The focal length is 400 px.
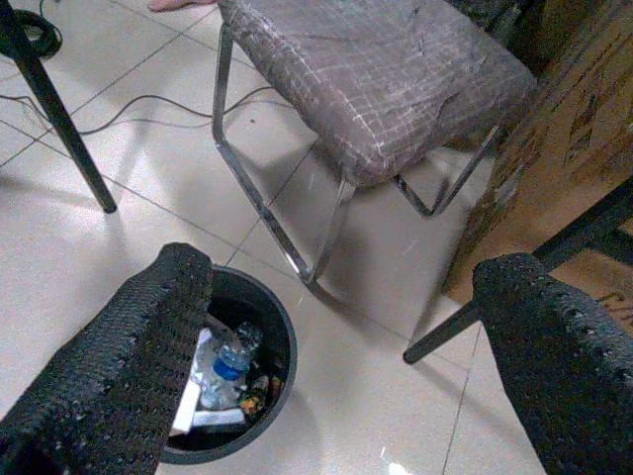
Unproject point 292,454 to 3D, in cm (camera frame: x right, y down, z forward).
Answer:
(-4.1, 36.7, 66.6)

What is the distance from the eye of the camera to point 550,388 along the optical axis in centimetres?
7.3

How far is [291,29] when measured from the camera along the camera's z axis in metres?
0.58

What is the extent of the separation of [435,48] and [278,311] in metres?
0.46

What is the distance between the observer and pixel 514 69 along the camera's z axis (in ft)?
2.05

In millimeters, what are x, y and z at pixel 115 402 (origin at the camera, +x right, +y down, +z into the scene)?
(-30, 25, 59)

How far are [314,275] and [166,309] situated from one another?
0.71m

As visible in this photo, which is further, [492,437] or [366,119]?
[492,437]

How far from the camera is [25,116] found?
92.7cm

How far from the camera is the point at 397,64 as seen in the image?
57.8cm

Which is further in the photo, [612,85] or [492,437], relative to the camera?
[492,437]

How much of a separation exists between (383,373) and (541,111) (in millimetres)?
657

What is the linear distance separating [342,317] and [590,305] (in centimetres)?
75.2

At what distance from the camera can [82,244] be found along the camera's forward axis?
0.80 meters

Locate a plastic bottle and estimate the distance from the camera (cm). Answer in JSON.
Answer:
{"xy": [227, 364], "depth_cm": 59.4}

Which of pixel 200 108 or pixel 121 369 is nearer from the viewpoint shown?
pixel 121 369

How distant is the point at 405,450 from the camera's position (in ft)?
2.29

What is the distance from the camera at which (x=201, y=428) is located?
1.981ft
